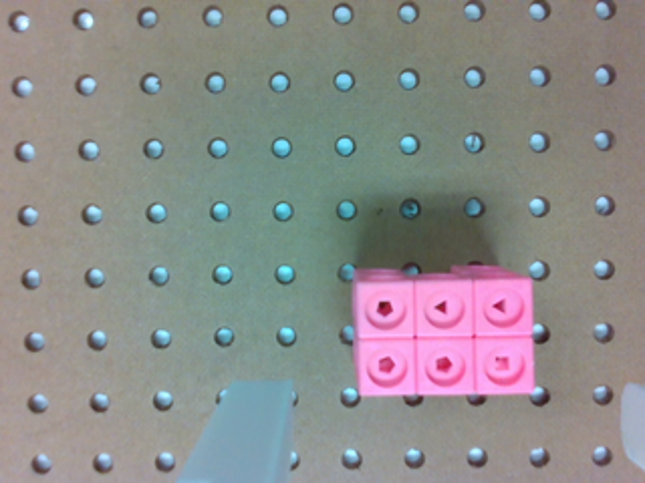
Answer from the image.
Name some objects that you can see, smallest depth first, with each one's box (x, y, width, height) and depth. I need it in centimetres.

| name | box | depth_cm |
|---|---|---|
| pink plastic block | [415, 274, 59, 62] | 20.9 |
| pink plastic block | [476, 336, 58, 58] | 21.2 |
| pink plastic block | [417, 338, 59, 58] | 21.5 |
| pink plastic block | [353, 338, 64, 58] | 21.6 |
| pink plastic block | [353, 270, 62, 68] | 21.7 |

